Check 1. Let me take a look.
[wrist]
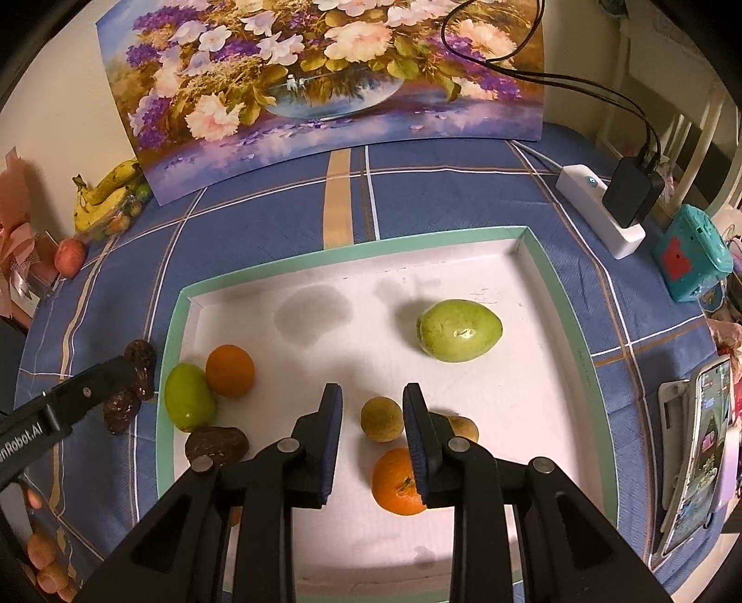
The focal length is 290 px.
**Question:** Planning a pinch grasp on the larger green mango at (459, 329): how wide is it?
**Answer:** Around 3.8 cm, I'd say.

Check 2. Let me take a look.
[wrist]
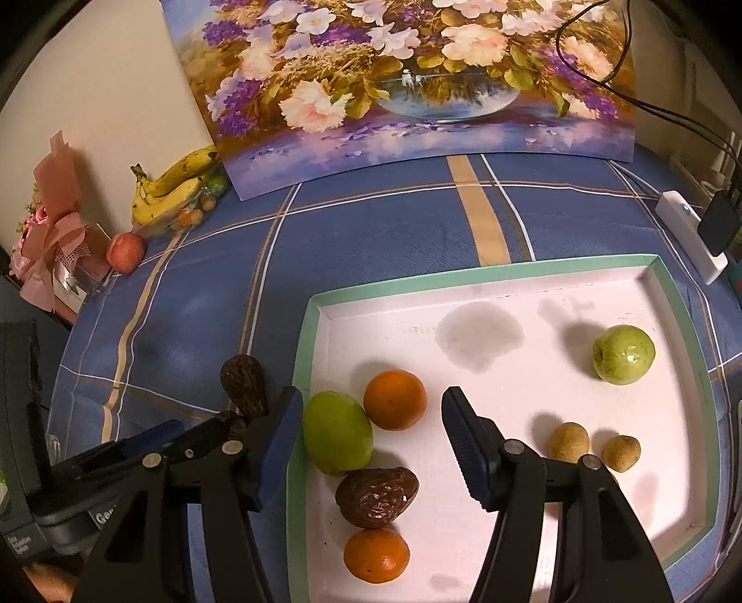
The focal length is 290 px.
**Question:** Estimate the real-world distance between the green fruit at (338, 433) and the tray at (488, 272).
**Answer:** About 13.8 cm apart.

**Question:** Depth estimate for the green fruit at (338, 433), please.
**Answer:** Its depth is about 14.1 cm.

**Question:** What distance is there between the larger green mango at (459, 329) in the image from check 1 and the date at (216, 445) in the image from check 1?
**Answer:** My estimate is 16.4 cm.

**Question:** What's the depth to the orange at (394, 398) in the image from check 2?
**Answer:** I'd say 14.9 cm.

